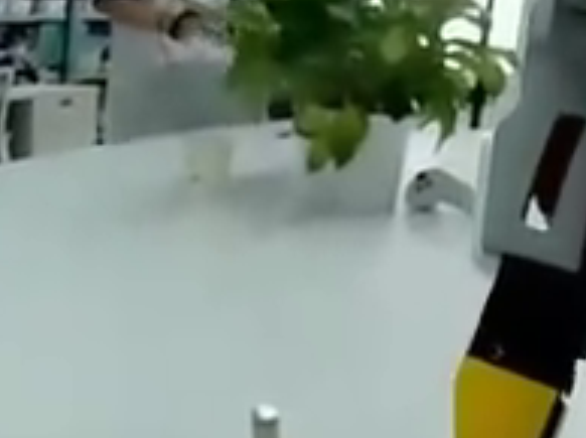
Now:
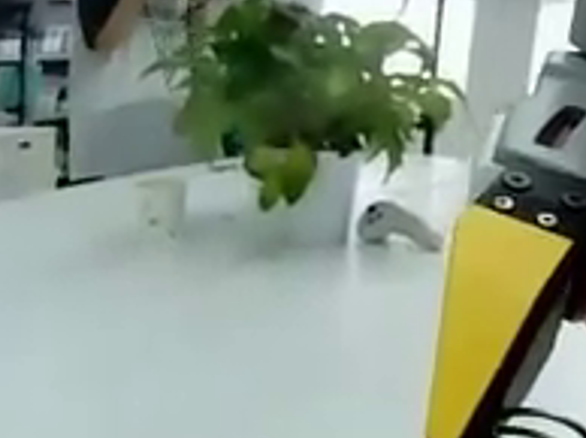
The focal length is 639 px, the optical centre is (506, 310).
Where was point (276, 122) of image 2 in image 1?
[328, 83]
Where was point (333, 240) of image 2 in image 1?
[381, 206]
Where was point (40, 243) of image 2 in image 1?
[78, 198]
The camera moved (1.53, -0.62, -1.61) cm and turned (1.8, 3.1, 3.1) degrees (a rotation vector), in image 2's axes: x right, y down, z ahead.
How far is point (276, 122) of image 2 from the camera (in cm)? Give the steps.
Match in image 1: (328, 83)
Lens distortion: too large to triangulate
Depth ~ 72.7 cm
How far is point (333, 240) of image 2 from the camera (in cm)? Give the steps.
Match in image 1: (381, 206)
Lens distortion: small
Without the rotation = (381, 206) rotated by (-1.8, -3.1, -3.1) degrees = (340, 233)
Disparity in x = 340 - 333 = 7 px, too small to triangulate
Depth ~ 83.4 cm
